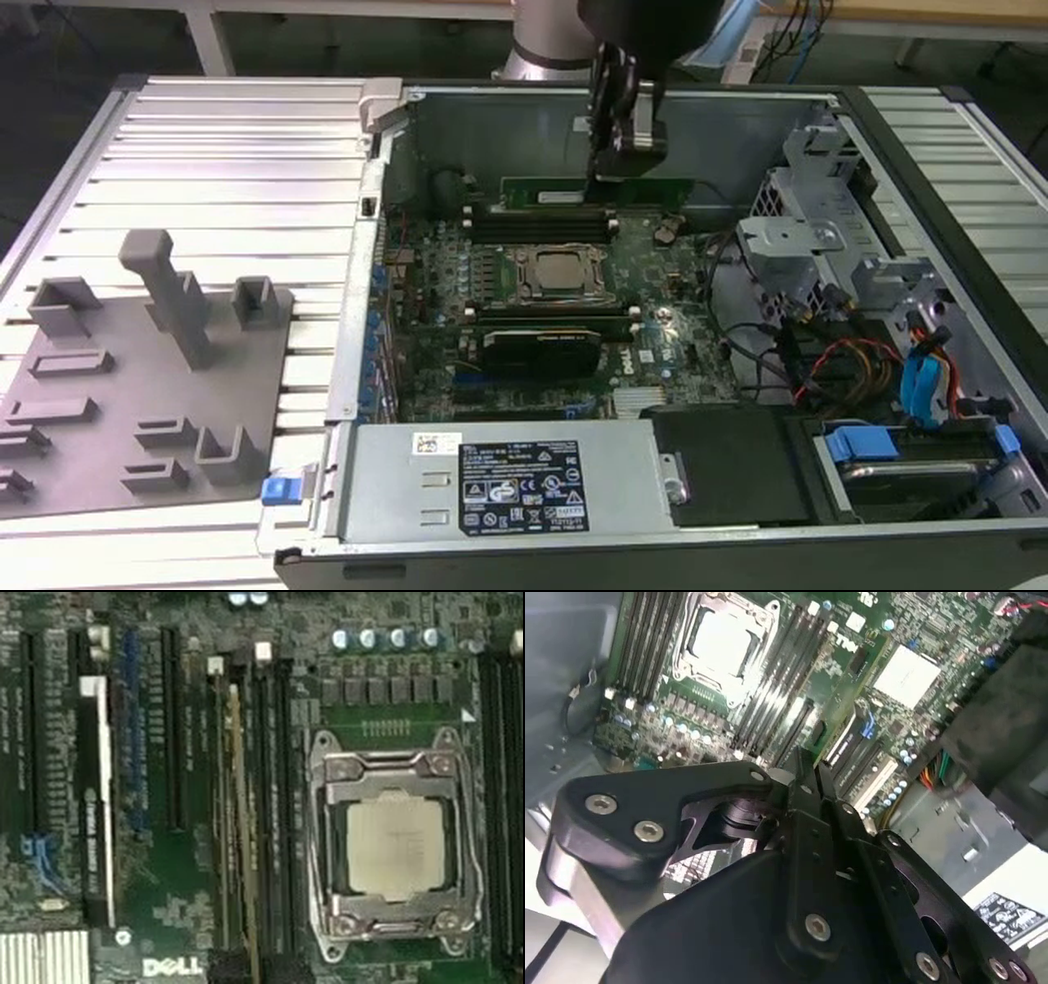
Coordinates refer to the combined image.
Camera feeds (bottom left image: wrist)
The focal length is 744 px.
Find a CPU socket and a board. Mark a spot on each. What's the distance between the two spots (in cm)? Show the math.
CPU socket: pixel (392, 846), depth ≈ 32.6 cm
Board: pixel (177, 898), depth ≈ 32.9 cm
Gap in the image plane ≈ 9.8 cm
Depth gap = 32.9 − 32.6 = 0.3 cm
Total distance = √(gap in the image plane² + depth gap²) = √(9.8² + 0.3²) = 9.8 cm
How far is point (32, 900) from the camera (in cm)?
32.6
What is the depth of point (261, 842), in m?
0.329
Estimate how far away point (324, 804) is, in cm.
32.9
